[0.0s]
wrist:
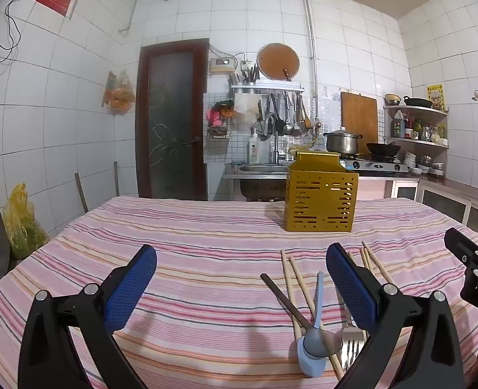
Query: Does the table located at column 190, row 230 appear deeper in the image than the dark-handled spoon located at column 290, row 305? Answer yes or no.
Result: yes
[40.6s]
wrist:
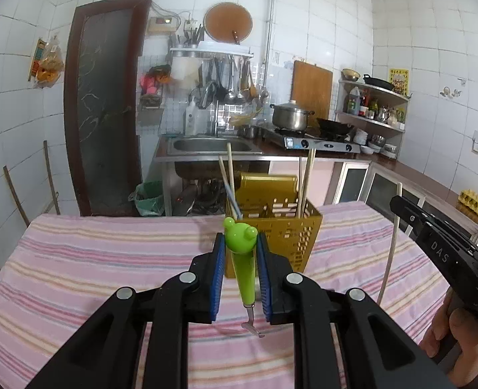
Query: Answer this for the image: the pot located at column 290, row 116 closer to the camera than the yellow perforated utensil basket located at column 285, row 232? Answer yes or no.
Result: no
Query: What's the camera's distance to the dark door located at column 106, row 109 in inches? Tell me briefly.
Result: It's about 47.4 inches away.
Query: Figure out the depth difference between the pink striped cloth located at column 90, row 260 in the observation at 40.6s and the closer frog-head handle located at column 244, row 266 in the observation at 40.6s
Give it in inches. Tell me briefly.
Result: About 7.6 inches further away.
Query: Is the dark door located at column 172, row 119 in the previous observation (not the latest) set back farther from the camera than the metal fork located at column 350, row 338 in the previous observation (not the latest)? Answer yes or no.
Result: yes
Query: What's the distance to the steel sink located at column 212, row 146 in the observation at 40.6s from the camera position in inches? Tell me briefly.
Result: Close to 47.2 inches.
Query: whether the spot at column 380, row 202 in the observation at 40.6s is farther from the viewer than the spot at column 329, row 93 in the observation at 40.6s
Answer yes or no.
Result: no
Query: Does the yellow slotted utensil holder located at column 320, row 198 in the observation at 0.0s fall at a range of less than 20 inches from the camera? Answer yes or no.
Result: yes
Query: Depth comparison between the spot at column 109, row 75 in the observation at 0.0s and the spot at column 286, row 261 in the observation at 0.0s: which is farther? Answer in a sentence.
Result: The spot at column 109, row 75 in the observation at 0.0s is further away.
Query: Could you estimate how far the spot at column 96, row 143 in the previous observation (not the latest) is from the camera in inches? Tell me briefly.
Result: Approximately 53.7 inches.
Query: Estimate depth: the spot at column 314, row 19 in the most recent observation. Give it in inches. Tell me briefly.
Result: 50.2 inches.
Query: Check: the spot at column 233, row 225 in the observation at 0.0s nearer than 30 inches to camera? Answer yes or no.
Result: yes
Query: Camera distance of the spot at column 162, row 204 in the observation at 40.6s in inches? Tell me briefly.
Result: About 48.9 inches.
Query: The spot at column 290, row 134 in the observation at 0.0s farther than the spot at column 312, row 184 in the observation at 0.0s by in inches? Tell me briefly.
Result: I'd say 44.8 inches.
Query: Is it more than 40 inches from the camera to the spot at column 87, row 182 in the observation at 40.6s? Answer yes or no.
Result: yes
